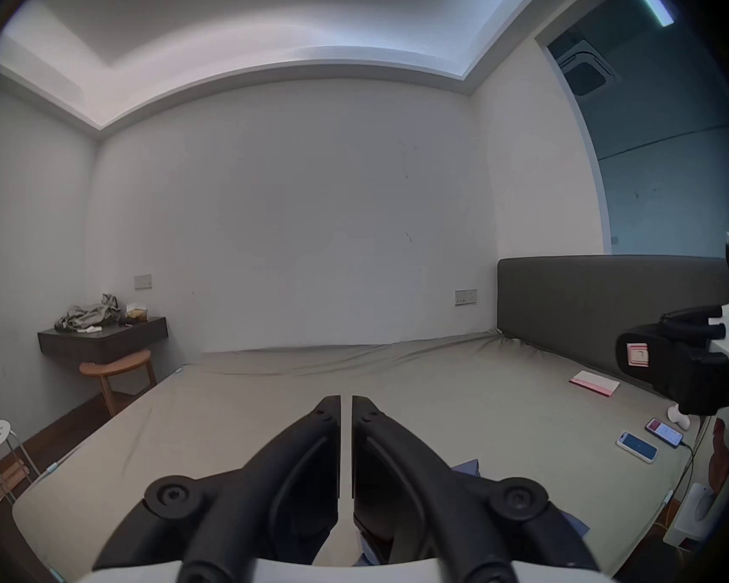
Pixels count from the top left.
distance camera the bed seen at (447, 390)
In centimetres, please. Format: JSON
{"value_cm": 84.0}

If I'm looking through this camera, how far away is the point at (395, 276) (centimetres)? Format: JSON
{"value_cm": 145.4}

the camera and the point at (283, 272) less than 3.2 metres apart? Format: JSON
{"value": true}

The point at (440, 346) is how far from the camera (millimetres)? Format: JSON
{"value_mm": 1360}

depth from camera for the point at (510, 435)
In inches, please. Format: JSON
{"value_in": 20.6}

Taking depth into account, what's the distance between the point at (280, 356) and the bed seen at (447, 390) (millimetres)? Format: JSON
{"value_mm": 896}

